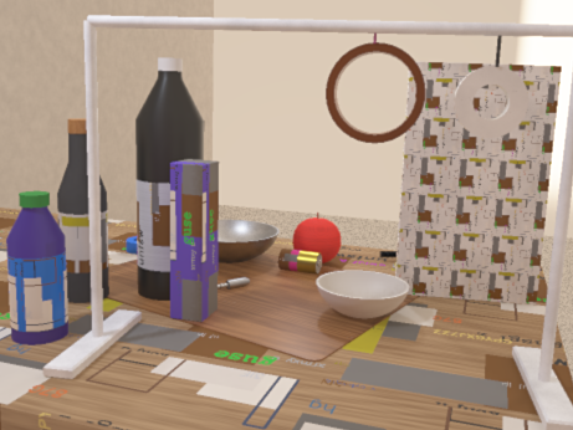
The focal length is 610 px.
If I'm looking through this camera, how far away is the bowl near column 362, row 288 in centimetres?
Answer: 83.1 centimeters, roughly.
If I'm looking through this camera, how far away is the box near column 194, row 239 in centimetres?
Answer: 72.0 centimeters, roughly.
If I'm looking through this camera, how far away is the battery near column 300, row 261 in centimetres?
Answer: 93.5 centimeters, roughly.
